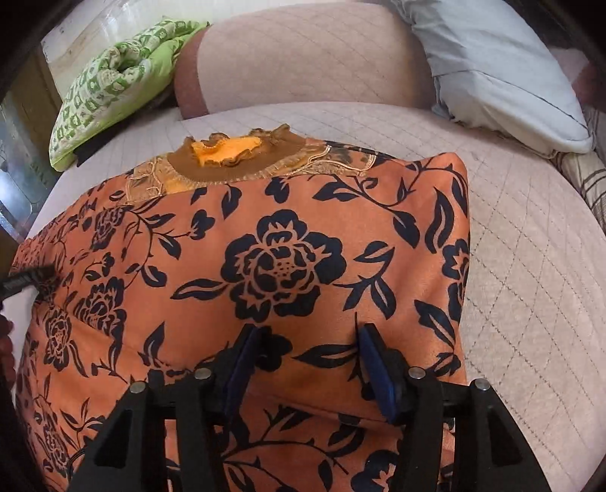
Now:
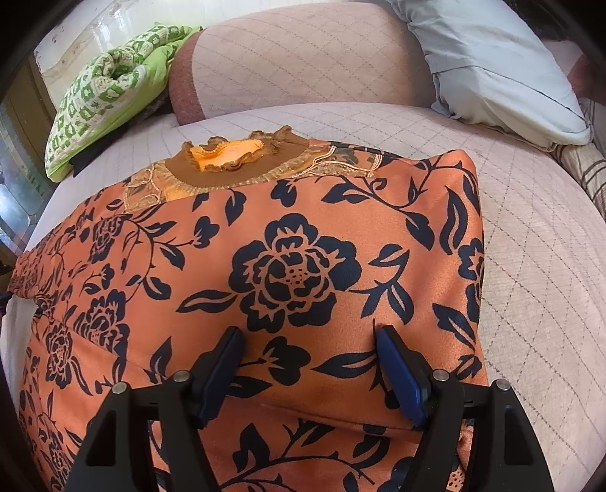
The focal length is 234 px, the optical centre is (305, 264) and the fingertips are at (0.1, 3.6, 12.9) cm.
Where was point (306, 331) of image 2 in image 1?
[290, 321]
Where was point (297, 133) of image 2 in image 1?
[295, 131]
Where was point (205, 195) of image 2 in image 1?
[203, 189]
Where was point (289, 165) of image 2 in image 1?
[284, 163]
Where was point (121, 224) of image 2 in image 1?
[122, 215]
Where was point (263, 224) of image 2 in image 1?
[256, 219]
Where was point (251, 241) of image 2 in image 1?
[244, 234]
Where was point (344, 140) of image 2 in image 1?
[341, 140]
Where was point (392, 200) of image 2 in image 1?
[381, 198]
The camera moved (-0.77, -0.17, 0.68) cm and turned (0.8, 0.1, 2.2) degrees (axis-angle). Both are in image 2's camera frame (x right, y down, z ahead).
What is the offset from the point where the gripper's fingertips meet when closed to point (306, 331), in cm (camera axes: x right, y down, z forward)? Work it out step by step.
In image 1: (290, 321)
Lens distortion: small
Corrected for the turn = (290, 321) rotated by (-0.8, -0.1, -2.2) degrees = (292, 325)
Shift in x = 292 - 306 = -14 px
Pixels from centre = 292 - 305 = -13 px
Depth = (focal length · move right - pixels from centre · move ahead) / shift = (234 · (-0.77) - (-13) · 0.68) / (-14) = (-180.18 - (-8.84)) / (-14) = -171.34 / (-14) = 12.2 cm
Right of the camera = (x - centre x) · depth / focal length = (306 - 305) · 12.2 / 234 = 0.1 cm
Down from the camera = (y - centre y) · depth / focal length = (331 - 264) · 12.2 / 234 = 3.5 cm
Offset = (right, down, depth) - fingertips = (0.1, 3.5, 12.2) - (0.1, 3.6, 12.9) = (0.0, -0.1, -0.7) cm
Would closing now pinch that exact spot? yes
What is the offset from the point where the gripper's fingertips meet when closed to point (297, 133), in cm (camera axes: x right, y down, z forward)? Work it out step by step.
In image 1: (295, 131)
Lens distortion: too large to triangulate
Depth ≈ 23.6 cm
Right of the camera ≈ -0.9 cm
Down from the camera ≈ -15.0 cm
Offset = (right, down, depth) - fingertips = (-0.9, -15.0, 23.6) - (0.1, 3.6, 12.9) = (-1.0, -18.6, 10.7) cm
Would closing now pinch that exact spot? no
